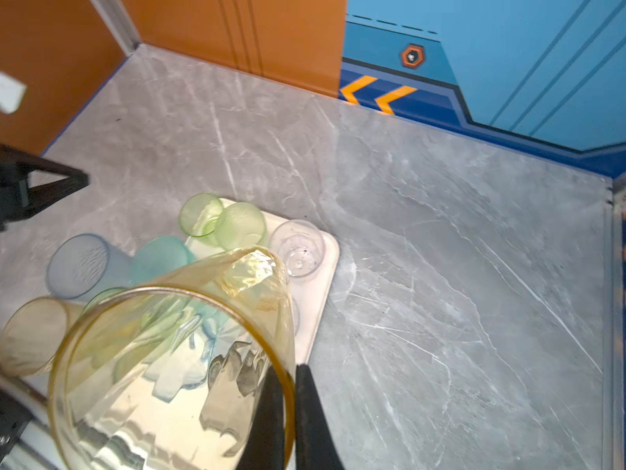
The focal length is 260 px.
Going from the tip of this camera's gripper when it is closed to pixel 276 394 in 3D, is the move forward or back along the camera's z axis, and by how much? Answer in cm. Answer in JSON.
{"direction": "back", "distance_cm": 1.8}

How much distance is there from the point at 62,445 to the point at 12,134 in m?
0.781

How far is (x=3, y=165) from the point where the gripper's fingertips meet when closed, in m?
0.341

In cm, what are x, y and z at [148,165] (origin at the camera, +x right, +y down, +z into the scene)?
(-35.8, -14.0, 54.2)

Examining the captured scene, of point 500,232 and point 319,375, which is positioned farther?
point 500,232

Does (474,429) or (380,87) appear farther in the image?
(380,87)

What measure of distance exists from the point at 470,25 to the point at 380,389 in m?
0.548

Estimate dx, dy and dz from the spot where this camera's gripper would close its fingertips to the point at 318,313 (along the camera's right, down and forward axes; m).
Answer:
(0.015, 0.071, 0.340)

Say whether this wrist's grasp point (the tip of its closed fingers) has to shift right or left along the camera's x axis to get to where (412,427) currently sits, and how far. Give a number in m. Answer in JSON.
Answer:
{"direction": "right", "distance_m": 0.146}

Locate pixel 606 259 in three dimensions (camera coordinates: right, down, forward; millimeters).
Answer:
(486, 37, 477)

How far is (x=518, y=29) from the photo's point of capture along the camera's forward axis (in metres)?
0.413

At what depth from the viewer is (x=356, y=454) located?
1.234 feet

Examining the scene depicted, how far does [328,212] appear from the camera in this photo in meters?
0.504

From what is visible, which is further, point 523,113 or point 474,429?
point 523,113

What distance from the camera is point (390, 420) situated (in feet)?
1.283

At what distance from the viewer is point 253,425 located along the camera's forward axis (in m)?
0.069

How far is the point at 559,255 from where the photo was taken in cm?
47.8

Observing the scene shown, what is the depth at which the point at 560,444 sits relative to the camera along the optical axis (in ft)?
1.267

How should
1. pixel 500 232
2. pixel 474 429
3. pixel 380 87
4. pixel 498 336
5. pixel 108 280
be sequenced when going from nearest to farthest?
pixel 108 280 → pixel 474 429 → pixel 498 336 → pixel 500 232 → pixel 380 87

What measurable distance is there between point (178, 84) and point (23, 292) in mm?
521

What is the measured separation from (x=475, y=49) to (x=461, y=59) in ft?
0.076

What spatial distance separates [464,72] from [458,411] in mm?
521

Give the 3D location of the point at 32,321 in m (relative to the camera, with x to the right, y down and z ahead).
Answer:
(-0.352, 0.102, 0.308)

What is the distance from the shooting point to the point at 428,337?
43.0 cm

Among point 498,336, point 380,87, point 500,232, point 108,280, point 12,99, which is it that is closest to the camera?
point 12,99

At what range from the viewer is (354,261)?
18.55 inches

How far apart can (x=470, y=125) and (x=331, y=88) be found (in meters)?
0.308
